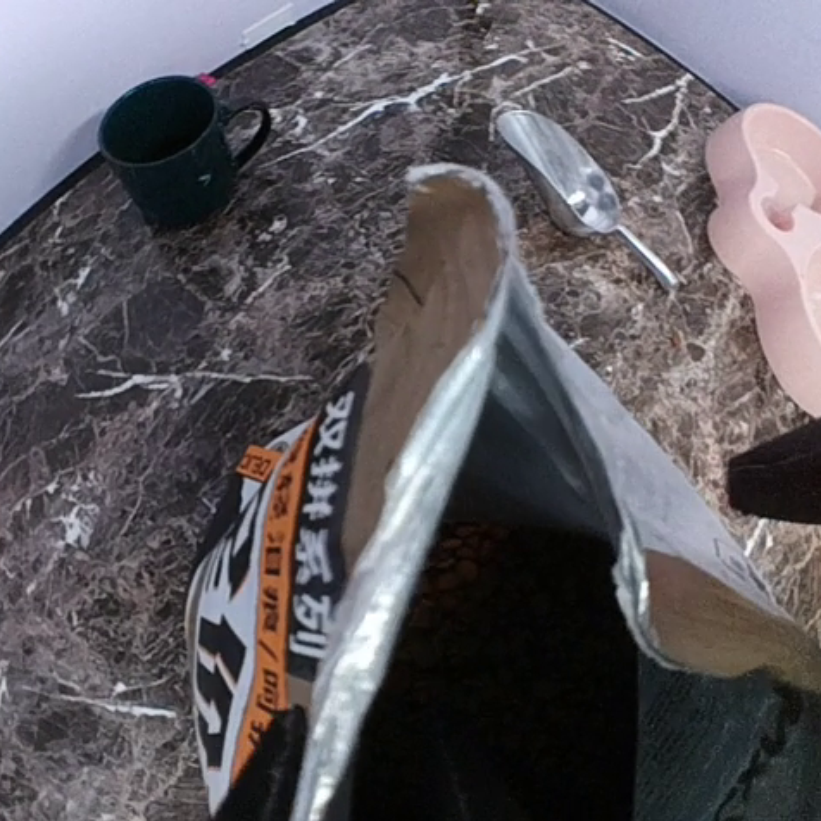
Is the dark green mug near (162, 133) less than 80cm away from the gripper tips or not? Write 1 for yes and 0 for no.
1

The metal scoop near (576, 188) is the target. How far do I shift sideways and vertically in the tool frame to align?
156mm right, 80mm up

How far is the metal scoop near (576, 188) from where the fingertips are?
394mm

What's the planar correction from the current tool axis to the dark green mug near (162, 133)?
152mm left, 121mm up

